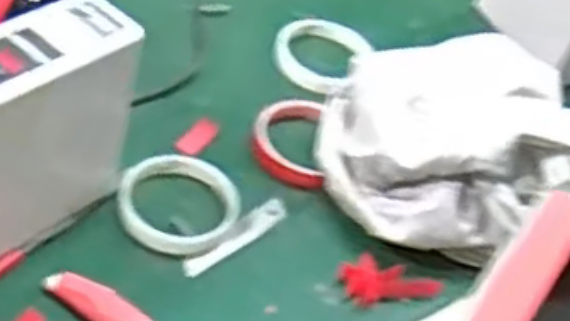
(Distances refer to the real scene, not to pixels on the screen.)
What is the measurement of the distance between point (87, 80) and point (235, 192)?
0.528ft

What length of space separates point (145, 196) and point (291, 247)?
0.11 meters

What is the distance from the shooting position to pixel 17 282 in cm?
67.4

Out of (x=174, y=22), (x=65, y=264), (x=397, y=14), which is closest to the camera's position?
(x=65, y=264)

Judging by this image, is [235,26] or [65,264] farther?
[235,26]

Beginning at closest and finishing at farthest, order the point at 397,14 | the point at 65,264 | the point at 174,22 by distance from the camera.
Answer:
the point at 65,264 < the point at 174,22 < the point at 397,14

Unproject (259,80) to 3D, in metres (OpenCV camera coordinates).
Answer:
(-0.022, -0.068, 0.895)

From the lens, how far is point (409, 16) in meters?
1.02

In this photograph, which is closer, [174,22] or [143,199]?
[143,199]

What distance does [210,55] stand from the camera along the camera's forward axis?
89.9 centimetres

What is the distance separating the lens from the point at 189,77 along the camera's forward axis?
87.0 cm

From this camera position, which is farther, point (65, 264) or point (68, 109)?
point (68, 109)

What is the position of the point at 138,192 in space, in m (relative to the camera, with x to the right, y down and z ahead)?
(-0.105, 0.023, 0.753)

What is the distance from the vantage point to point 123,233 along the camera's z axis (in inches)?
28.80

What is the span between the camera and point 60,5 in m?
0.66

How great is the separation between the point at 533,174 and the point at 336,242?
150 millimetres

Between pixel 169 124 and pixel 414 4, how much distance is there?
33.1 centimetres

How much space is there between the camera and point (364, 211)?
778 mm

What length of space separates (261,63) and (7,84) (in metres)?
0.34

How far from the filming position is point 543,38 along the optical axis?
0.97m

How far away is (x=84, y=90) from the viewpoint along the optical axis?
2.707 ft

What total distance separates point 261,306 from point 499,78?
254mm

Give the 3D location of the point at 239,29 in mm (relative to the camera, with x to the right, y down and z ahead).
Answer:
(-41, -116, 936)
